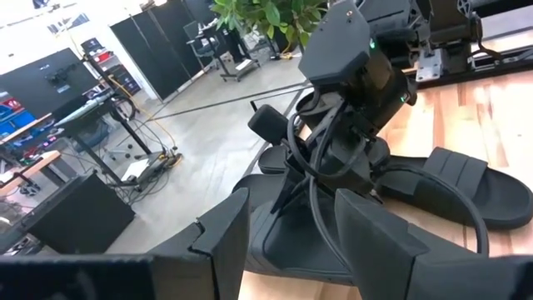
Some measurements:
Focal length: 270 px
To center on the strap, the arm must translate right.
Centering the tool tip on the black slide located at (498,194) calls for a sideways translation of 29.5 centimeters to the right.
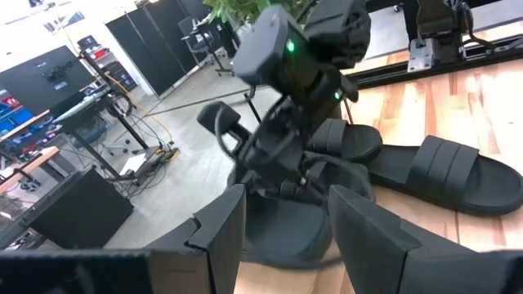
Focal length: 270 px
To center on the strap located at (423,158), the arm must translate right.
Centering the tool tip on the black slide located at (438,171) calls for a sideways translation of 23.1 centimeters to the right.
